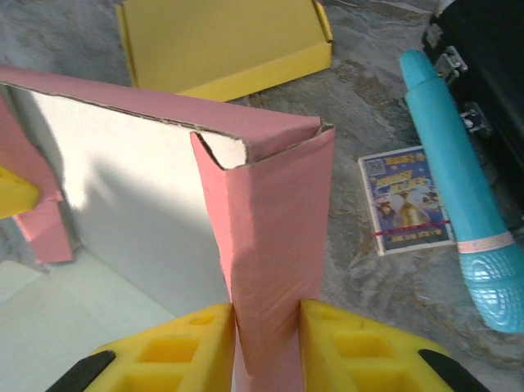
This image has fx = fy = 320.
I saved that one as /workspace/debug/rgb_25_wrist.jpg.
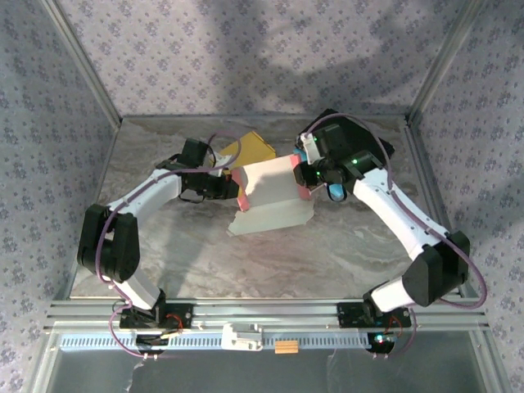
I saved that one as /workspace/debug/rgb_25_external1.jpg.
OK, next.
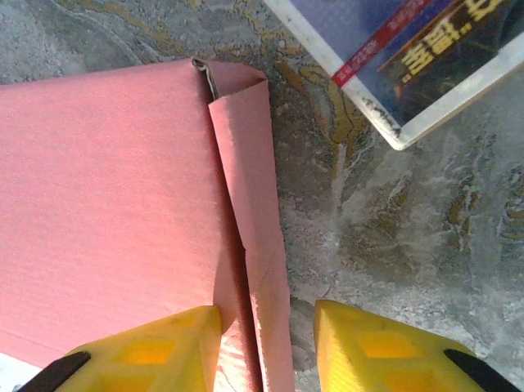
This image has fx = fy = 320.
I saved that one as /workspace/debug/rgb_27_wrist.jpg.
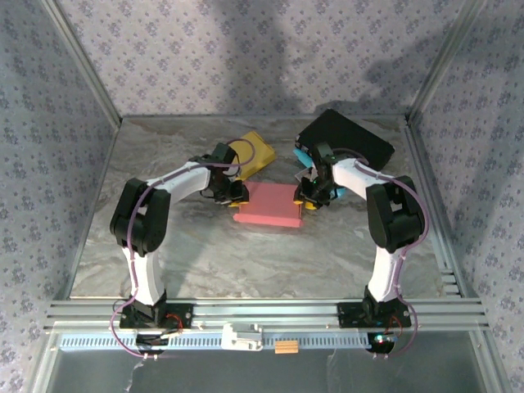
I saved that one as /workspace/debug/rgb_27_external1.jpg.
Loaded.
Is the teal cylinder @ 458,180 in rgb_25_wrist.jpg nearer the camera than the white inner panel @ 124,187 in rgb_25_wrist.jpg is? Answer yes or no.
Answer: no
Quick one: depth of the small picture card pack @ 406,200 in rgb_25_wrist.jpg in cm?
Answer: 27.2
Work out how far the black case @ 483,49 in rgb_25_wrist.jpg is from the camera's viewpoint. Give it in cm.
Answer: 23.8
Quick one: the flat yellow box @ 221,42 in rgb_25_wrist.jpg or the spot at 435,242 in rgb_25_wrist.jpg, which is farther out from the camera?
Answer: flat yellow box @ 221,42 in rgb_25_wrist.jpg
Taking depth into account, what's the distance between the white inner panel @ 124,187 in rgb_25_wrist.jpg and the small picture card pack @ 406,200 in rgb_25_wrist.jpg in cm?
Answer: 22.3
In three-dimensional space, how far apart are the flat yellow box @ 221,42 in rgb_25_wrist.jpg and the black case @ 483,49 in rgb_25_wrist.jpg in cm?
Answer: 22.4
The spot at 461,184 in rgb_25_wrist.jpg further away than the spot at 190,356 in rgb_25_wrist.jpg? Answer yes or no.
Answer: yes
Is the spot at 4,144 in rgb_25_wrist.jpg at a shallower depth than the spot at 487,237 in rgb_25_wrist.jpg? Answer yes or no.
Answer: yes
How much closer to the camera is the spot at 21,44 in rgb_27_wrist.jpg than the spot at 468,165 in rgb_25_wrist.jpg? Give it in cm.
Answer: 12.8
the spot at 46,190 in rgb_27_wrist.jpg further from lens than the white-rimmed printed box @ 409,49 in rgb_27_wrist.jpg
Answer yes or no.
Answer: yes
